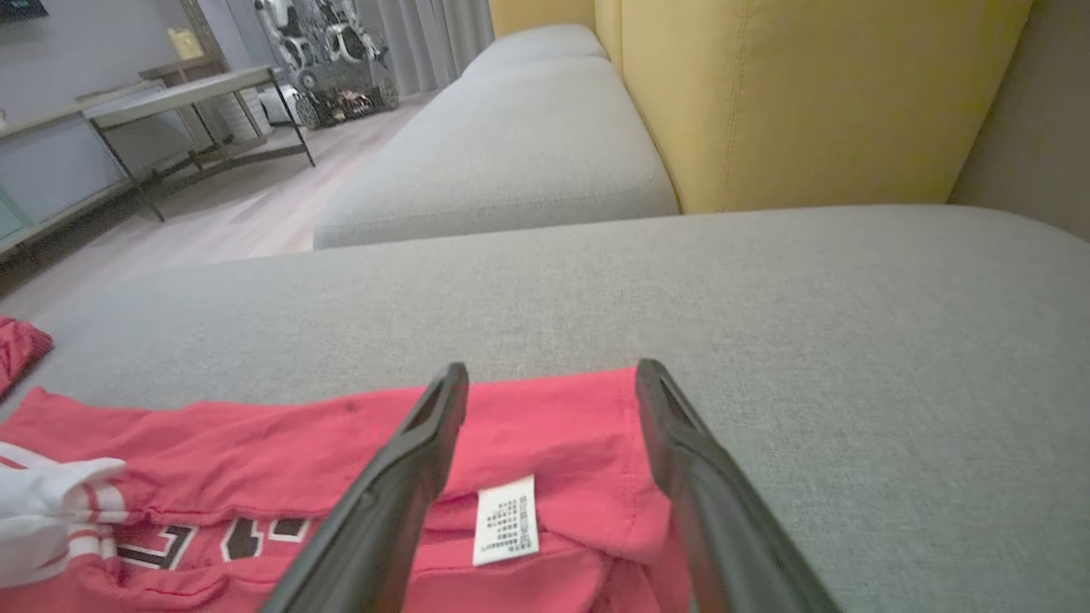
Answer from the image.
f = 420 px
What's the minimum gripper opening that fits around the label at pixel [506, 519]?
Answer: 2.5 centimeters
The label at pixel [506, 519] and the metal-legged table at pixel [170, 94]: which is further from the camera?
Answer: the metal-legged table
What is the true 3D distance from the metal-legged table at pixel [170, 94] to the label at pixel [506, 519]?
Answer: 235.7 centimeters
